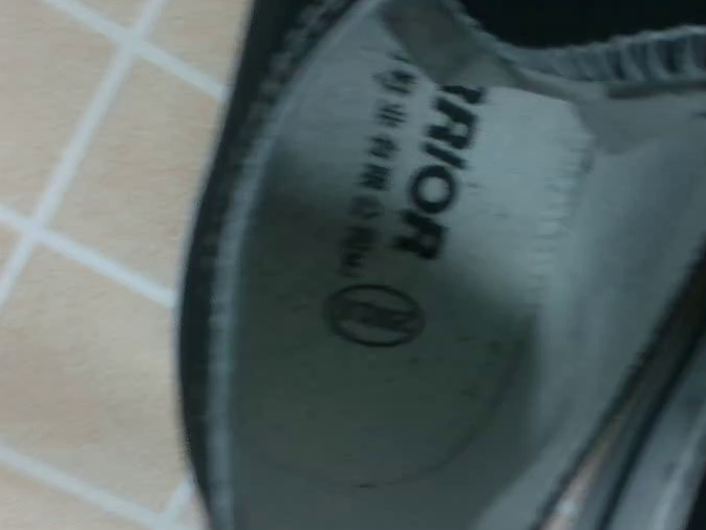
the spot at pixel (7,11) z-depth (m) = 0.18
the spot at pixel (515,151) depth estimate (m) = 0.17
the spot at pixel (464,229) → the spot at pixel (558,196) length (m) = 0.02
viewer distance to the spot at pixel (464,229) (m) = 0.17
the spot at pixel (337,291) vs the spot at pixel (625,69) depth delta (m) = 0.07
measured depth of the spot at pixel (558,196) (m) = 0.17
